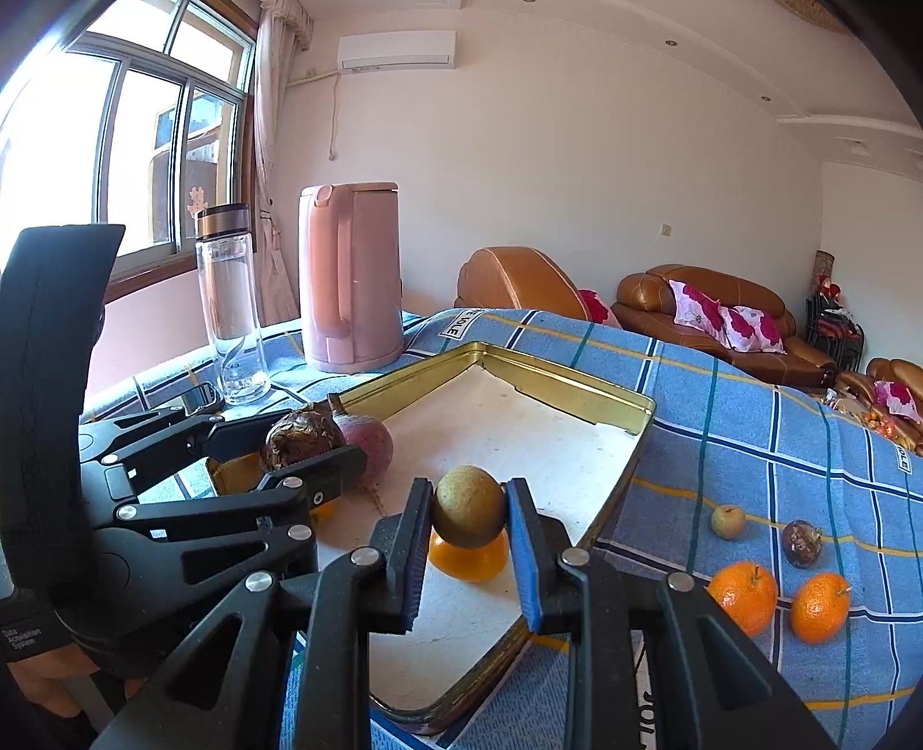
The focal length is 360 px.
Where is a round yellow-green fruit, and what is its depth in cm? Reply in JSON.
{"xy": [469, 509], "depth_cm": 10.7}
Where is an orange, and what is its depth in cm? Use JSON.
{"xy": [735, 581], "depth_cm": 12.7}
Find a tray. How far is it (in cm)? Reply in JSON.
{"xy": [507, 412], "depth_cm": 32.4}
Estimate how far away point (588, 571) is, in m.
0.07
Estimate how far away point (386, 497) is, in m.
0.23
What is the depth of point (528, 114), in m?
1.85
